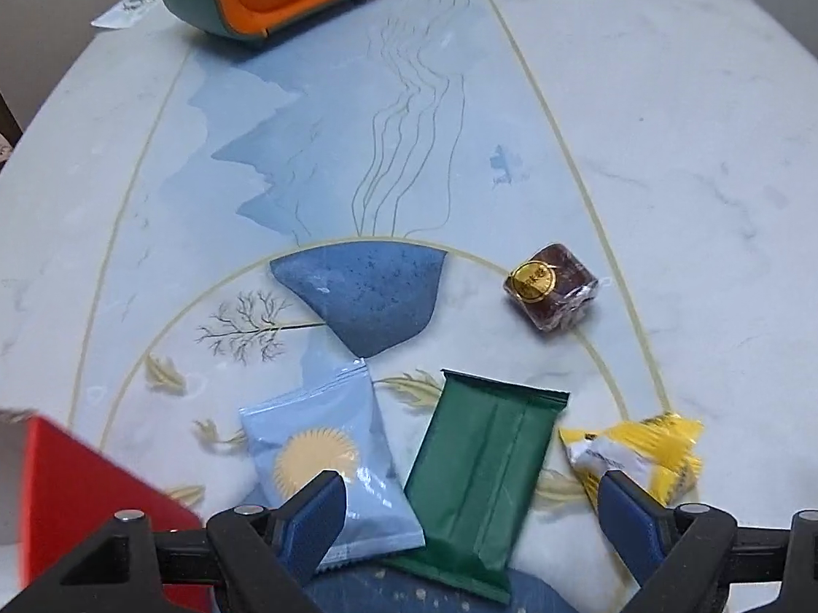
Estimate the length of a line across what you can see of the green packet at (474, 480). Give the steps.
True span ≈ 4.8 cm
Edges: (414, 462), (531, 497)
Apparent span = √((531 - 414)² + (497 - 462)²) = 122 px
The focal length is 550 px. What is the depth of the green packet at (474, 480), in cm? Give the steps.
Depth = focal length × true span / apparent span = 550 × 4.8 / 122 = 21.6 cm
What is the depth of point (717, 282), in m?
0.269
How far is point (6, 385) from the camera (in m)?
0.235
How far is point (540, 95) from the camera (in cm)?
35.2
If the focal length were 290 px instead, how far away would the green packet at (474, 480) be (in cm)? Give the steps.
Depth = focal length × true span / apparent span = 290 × 4.8 / 122 = 11.4 cm
